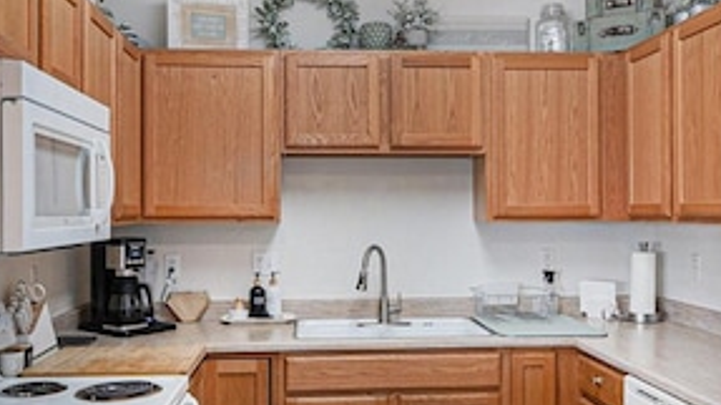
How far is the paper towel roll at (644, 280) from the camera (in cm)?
330.9
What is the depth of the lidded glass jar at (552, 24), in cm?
347.1
